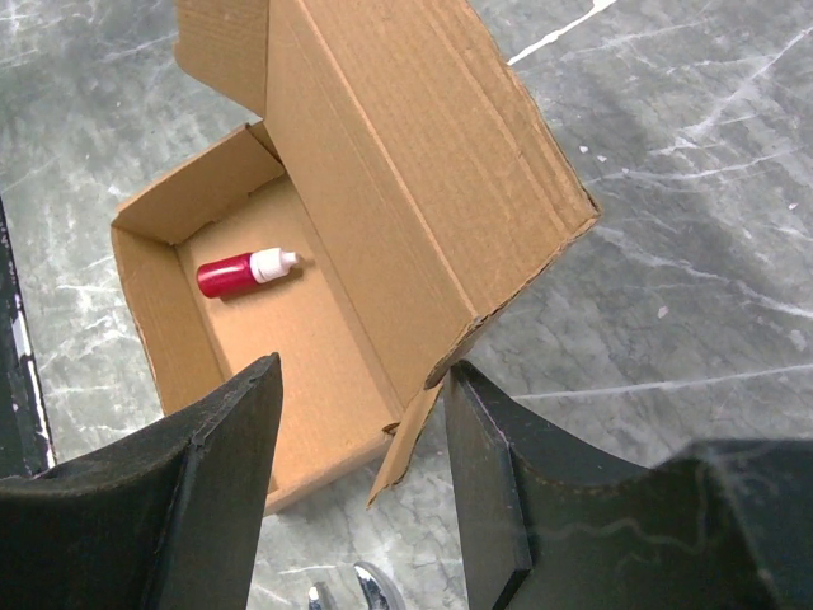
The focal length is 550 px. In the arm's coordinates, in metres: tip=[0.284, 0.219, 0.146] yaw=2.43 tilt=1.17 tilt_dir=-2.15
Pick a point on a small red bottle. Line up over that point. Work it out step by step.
Small red bottle: pixel (234, 273)
Going straight down, the gripper lands at: (419, 396)
Offset right in the image ≈ -0.118 m
Offset up in the image ≈ 0.078 m
Image right, in the arm's axes = (cos(yaw), sin(yaw)) = (cos(2.43), sin(2.43)) = (-0.757, 0.653)
Image up, in the arm's axes = (-sin(yaw), cos(yaw)) = (-0.653, -0.757)
Move = offset right × image right + offset up × image up = -0.118 × (-0.757, 0.653) + 0.078 × (-0.653, -0.757) = (0.038, -0.136) m
New position = tip + move = (0.284, 0.219) + (0.038, -0.136) = (0.322, 0.083) m
Length of the move = √(0.038² + (-0.136)²) = 0.141 m
Lined up to begin with (within 0.02 m)? 0.141 ≥ 0.02, so no
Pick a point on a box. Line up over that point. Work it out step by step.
Box: pixel (399, 174)
Going straight down, the gripper lands at: (419, 396)
Offset right in the image ≈ 0.009 m (measured in the arm's xy plane; from this camera angle, the point appears left of the landing spot)
Offset up in the image ≈ 0.061 m
Image right, in the arm's axes = (cos(yaw), sin(yaw)) = (cos(2.43), sin(2.43)) = (-0.757, 0.653)
Image up, in the arm's axes = (-sin(yaw), cos(yaw)) = (-0.653, -0.757)
Move = offset right × image right + offset up × image up = 0.009 × (-0.757, 0.653) + 0.061 × (-0.653, -0.757) = (-0.047, -0.040) m
New position = tip + move = (0.284, 0.219) + (-0.047, -0.040) = (0.237, 0.179) m
Length of the move = √((-0.047)² + (-0.040)²) = 0.062 m
Lined up to begin with (within 0.02 m)? 0.062 ≥ 0.02, so no
